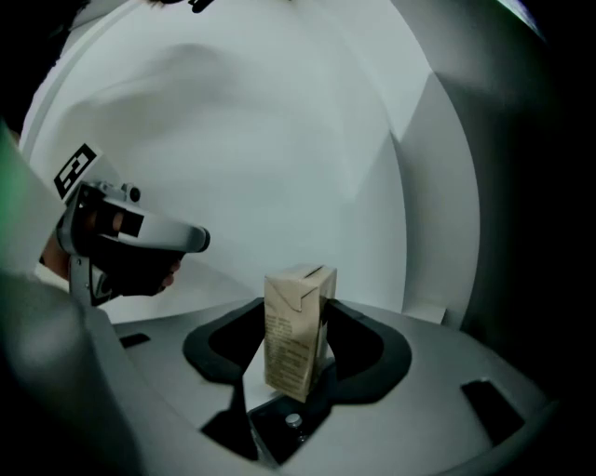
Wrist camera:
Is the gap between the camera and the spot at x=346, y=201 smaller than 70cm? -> yes
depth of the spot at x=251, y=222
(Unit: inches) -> About 10.4in from the camera.
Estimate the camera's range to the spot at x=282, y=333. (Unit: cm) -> About 8.3cm from the camera.
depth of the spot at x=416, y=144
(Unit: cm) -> Somewhere near 26.5cm.
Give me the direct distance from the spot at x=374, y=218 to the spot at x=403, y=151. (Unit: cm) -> Close to 21.1cm.
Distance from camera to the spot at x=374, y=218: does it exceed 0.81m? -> no
